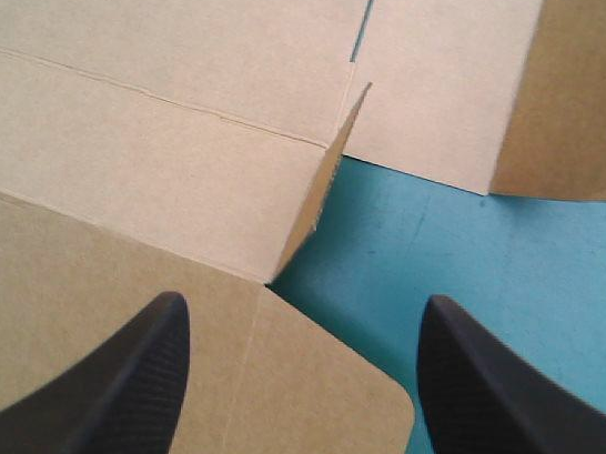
[request] Does the camera see pixel (323, 332) at a greater distance than pixel (155, 361)? (Y/N)
[reply] Y
[request] Who is nearer to the camera, pixel (528, 446) or pixel (415, 449)?
[reply] pixel (528, 446)
[request] please estimate depth for pixel (281, 251)
Use m.
[reply] 0.348 metres
[request] Measure how far pixel (593, 302) and pixel (528, 446) are from each other. Use m.
[reply] 0.284 metres
